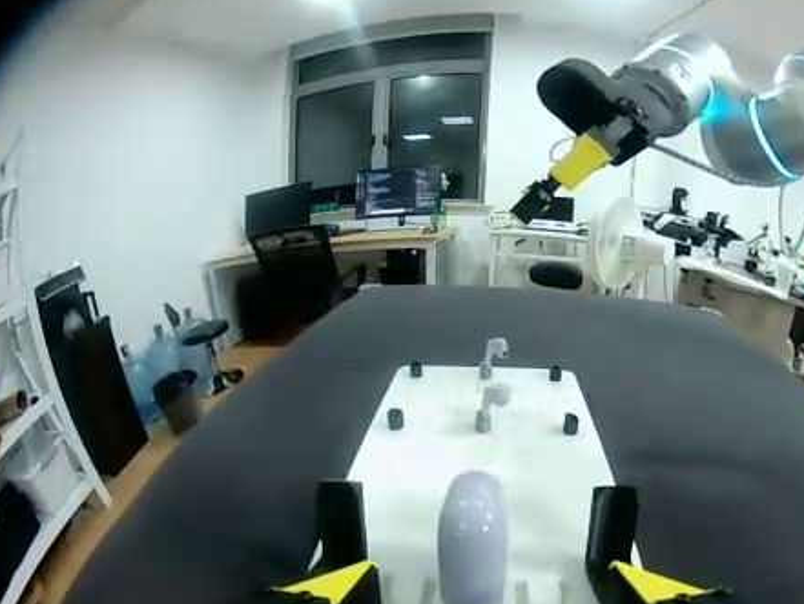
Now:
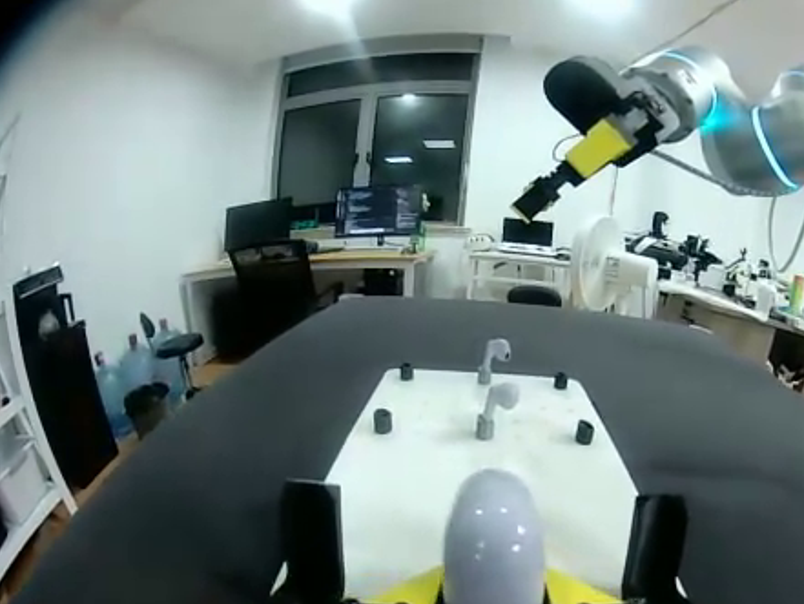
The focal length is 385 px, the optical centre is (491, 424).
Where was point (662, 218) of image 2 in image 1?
[682, 194]
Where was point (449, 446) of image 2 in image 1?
[453, 439]
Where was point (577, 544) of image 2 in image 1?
[549, 527]
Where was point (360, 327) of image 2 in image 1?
[373, 326]
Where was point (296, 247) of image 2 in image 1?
[317, 231]
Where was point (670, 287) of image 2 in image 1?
[690, 264]
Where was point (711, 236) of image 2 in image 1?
[731, 212]
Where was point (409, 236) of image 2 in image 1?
[429, 215]
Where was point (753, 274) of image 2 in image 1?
[775, 250]
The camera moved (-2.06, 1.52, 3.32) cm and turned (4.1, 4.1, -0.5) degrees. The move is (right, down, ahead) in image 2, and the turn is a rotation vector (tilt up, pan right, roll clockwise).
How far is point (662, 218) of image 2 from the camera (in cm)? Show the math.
In image 1: (682, 194)
Lens distortion: too large to triangulate
Depth ~ 171.5 cm
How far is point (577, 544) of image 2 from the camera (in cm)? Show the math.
In image 1: (549, 527)
Lens distortion: small
Corrected for the turn = (549, 527) rotated by (-4.1, -4.1, 0.5) degrees = (521, 557)
Parallax in x = 521 - 577 = -56 px
Pixels from centre = 521 - 491 = 30 px
Depth = (focal length * move right - pixels from centre * move ahead) / parallax = (385 * (-2.06) - 30 * 3.32) / (-56) = (-793.1 - 99.6) / (-56) = -892.7 / (-56) = 15.9 cm
